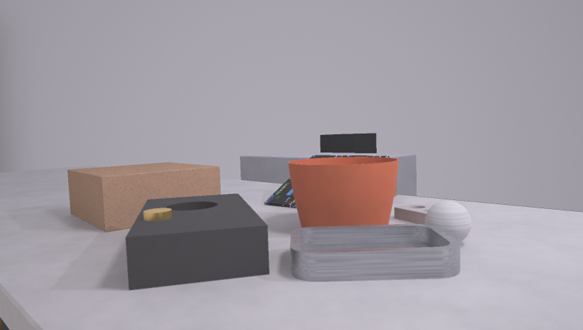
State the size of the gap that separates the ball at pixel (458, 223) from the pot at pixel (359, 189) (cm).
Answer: 4.8
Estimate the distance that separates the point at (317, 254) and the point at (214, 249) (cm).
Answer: 8.0
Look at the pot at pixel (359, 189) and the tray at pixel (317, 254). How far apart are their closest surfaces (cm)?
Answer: 3.6
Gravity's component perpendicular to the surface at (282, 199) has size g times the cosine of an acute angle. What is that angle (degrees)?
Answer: 26
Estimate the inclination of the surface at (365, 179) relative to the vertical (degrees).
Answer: 8
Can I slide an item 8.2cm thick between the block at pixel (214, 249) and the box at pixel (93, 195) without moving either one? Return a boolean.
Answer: false
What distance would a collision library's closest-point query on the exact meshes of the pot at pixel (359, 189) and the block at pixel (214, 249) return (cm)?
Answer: 5.7
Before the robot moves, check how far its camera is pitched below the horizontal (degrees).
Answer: 4
